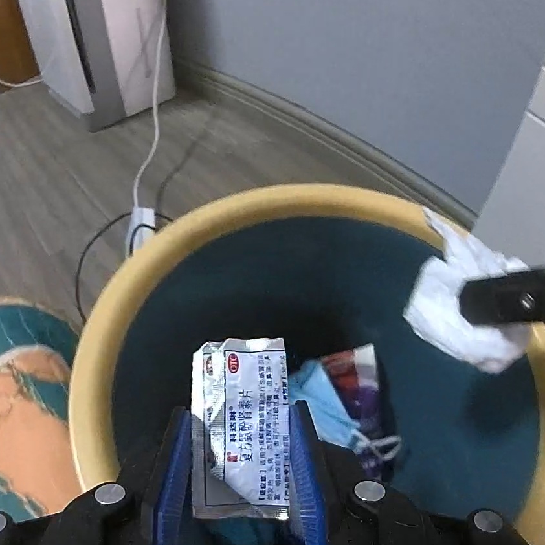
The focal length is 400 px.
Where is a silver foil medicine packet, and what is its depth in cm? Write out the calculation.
Position in the image: (241, 410)
Edges: (240, 338), (241, 518)
Size in pixels = √((241 − 240)² + (518 − 338)²) = 180 px
Real size ≈ 5.6 cm
Distance = focal length × real size / size in pixels = 400 × 5.6 / 180 = 12.4 cm
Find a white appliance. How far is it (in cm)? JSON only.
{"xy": [94, 2], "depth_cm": 55.2}
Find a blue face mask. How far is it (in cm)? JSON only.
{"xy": [327, 404], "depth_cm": 31.1}
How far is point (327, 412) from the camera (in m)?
0.307
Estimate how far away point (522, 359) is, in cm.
19.1
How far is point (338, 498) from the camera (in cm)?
8.0
